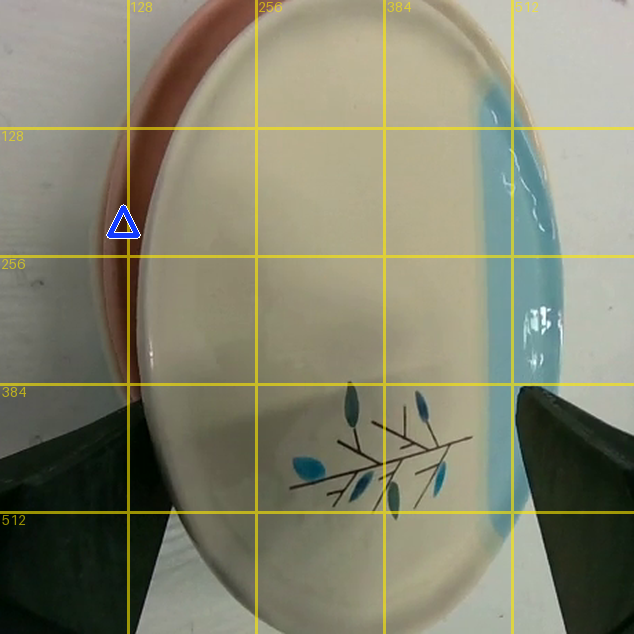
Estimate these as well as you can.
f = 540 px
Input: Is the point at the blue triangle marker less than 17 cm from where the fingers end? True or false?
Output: true
